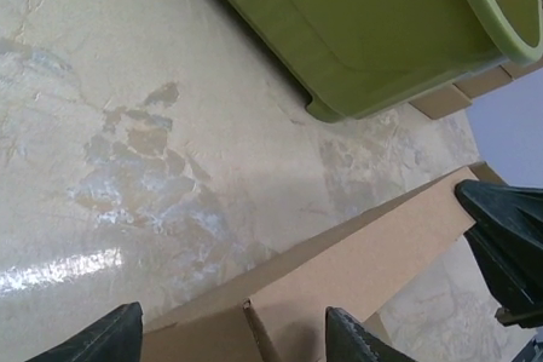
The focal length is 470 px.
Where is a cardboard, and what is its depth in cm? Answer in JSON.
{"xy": [445, 101], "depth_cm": 56.1}
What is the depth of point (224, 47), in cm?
36.3
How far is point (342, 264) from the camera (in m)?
0.171
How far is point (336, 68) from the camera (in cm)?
36.2
